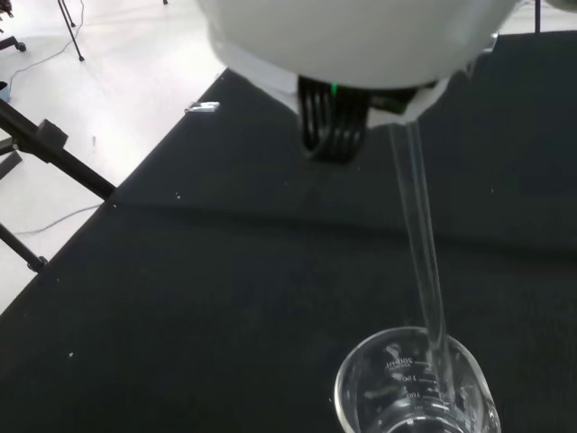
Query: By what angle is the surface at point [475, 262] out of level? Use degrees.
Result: 0
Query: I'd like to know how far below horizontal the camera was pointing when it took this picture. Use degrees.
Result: 40
